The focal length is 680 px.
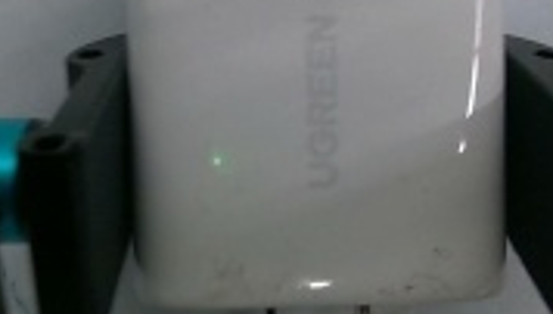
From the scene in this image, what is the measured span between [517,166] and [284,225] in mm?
30

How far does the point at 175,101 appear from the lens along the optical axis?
76 mm

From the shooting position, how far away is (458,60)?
0.253 feet

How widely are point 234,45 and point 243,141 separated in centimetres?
1.1

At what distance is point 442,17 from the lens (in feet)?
0.250

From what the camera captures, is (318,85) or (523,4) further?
(523,4)

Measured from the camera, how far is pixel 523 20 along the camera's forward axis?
4.19 inches

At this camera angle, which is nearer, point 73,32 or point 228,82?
point 228,82

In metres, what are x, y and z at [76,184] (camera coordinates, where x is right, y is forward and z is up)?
(-0.020, 0.066, -0.003)

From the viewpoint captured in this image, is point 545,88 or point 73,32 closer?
point 545,88

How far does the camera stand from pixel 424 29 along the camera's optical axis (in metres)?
0.076

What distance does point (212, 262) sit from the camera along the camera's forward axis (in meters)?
0.079

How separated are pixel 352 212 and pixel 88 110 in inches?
1.25

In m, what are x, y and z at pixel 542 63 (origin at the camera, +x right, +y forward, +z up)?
(0.033, 0.083, 0.012)

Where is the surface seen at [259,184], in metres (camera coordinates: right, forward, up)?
(-0.002, 0.078, -0.003)

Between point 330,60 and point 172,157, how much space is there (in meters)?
0.021

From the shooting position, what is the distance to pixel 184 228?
7.9 centimetres

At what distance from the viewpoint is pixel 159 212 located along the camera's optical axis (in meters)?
0.079

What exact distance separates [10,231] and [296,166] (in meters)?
0.032

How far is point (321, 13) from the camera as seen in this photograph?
75mm

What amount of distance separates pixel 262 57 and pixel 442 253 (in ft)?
0.101
